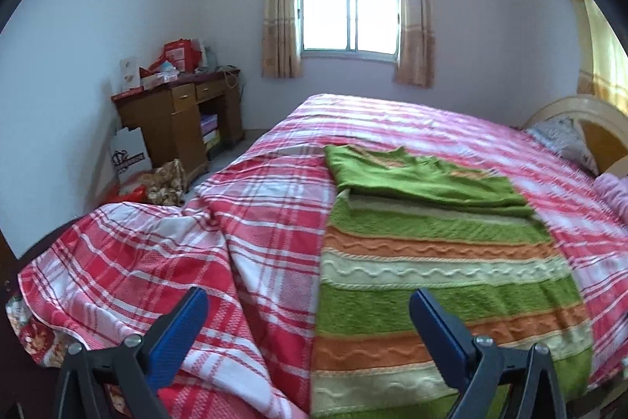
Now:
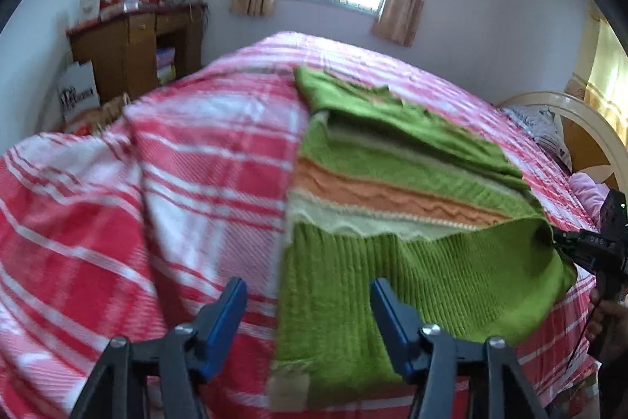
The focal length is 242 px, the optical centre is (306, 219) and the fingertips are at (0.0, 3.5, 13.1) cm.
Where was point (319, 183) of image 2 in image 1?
[341, 242]
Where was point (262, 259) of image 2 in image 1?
[306, 291]
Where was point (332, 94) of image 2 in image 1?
[352, 172]
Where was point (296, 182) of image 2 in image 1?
[326, 244]
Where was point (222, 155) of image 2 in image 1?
[278, 227]
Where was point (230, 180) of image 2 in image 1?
[285, 244]
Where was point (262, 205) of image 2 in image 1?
[306, 259]
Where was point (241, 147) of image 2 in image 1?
[290, 220]
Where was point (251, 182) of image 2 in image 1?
[298, 245]
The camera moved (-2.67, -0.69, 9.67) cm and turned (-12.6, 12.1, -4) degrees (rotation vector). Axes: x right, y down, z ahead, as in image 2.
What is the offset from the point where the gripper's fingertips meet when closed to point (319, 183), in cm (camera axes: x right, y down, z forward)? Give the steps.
Match in image 1: (341, 242)
Lens distortion: small
With the camera's turn undone = (341, 242) rotated by (12.6, -12.1, 4) degrees = (290, 189)
Parallax in x = 290 - 319 = -29 px
Pixels from centre = 290 - 306 = -16 px
Depth = (focal length · move right - pixels from centre · move ahead) / parallax = (242 · (-2.67) - (-16) · 9.67) / (-29) = (-646.14 - (-154.72)) / (-29) = -491.42 / (-29) = 16.9 cm
Right of the camera = (x - centre x) · depth / focal length = (319 - 306) · 16.9 / 242 = 0.9 cm
Down from the camera = (y - centre y) · depth / focal length = (183 - 219) · 16.9 / 242 = -2.5 cm
Offset = (right, down, depth) - fingertips = (0.9, -2.5, 16.9) - (0.0, 3.5, 13.1) = (0.9, -6.0, 3.8) cm
Between the fingers? no
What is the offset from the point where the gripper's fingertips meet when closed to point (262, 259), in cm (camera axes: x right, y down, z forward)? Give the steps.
Match in image 1: (306, 291)
Lens distortion: small
With the camera's turn undone = (306, 291) rotated by (12.6, -12.1, 4) degrees = (252, 235)
Parallax in y = 235 - 259 = -24 px
Pixels from centre = 235 - 219 = 16 px
Depth = (focal length · move down - pixels from centre · move ahead) / parallax = (242 · (-0.69) - 16 · 9.67) / (-24) = (-166.98 - 154.72) / (-24) = -321.7 / (-24) = 13.4 cm
Right of the camera = (x - centre x) · depth / focal length = (262 - 306) · 13.4 / 242 = -2.4 cm
Down from the camera = (y - centre y) · depth / focal length = (259 - 219) · 13.4 / 242 = 2.2 cm
Offset = (right, down, depth) - fingertips = (-2.4, 2.2, 13.4) - (0.0, 3.5, 13.1) = (-2.4, -1.3, 0.3) cm
Between the fingers? maybe
